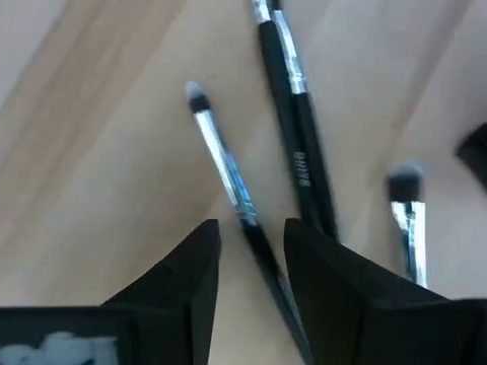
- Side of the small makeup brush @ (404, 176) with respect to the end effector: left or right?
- Right, I think.
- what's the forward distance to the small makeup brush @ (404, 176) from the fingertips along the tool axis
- 1.2 centimeters more.
